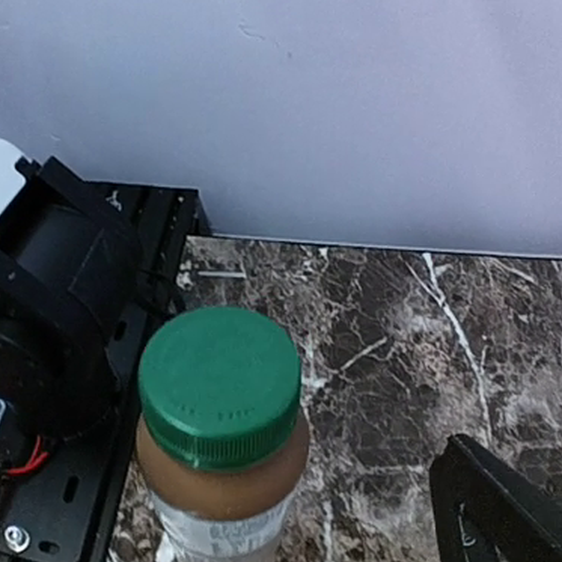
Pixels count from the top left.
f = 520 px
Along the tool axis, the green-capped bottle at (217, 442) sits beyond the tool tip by 0.6 in.
